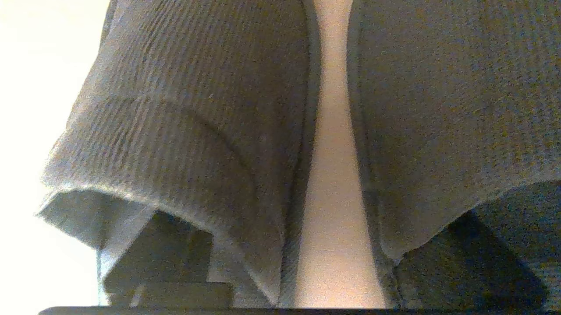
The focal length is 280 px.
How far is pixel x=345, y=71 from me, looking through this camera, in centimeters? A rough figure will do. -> 11 centimeters.
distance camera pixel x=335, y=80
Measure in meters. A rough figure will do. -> 0.12 meters.
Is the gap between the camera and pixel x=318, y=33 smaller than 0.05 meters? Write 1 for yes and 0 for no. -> 0
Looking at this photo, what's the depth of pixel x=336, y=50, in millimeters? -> 116 millimeters.
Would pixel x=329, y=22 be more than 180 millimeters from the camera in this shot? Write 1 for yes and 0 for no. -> 0
